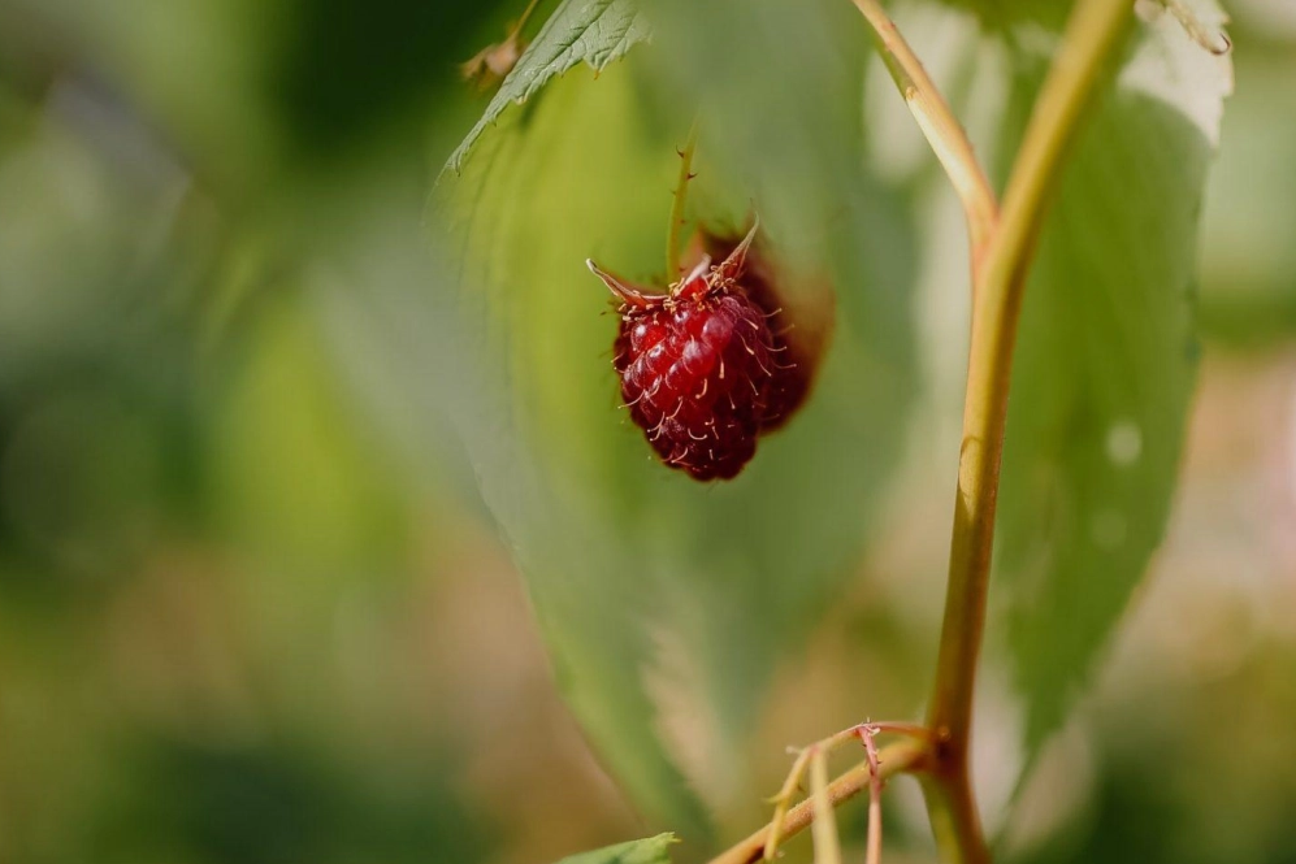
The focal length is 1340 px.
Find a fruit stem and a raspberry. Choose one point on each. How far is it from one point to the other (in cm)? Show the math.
Fruit stem: pixel (680, 208), depth: about 12.0 cm
Raspberry: pixel (703, 367), depth: about 11.1 cm
Offset across the image: about 1.5 cm
Depth offset = 12.0 - 11.1 = 0.9 cm
Straight-line distance = sqrt(offset across the image^2 + depth offset^2) = sqrt(1.5^2 + 0.9^2) = 1.7 cm
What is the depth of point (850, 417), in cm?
13.1
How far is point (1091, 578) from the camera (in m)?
0.121
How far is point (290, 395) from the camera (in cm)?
14.4
